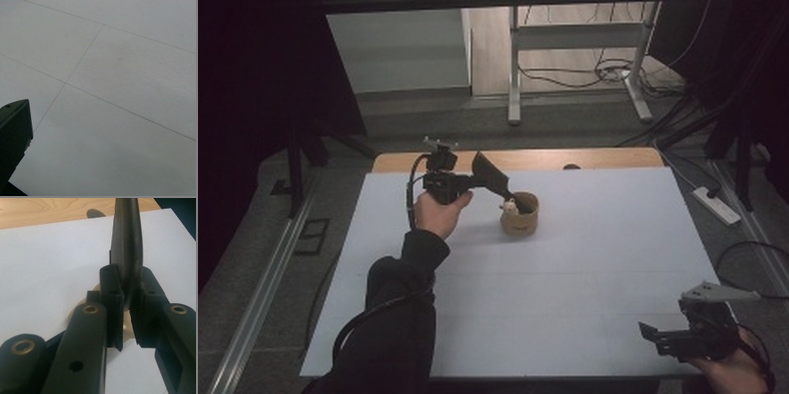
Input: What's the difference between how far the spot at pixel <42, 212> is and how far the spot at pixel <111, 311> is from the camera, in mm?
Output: approx. 253 mm
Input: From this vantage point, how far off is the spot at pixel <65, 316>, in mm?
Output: approx. 247 mm
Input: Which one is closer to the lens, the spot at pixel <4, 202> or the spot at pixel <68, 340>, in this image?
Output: the spot at pixel <68, 340>
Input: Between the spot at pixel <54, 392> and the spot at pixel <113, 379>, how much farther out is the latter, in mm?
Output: approx. 191 mm
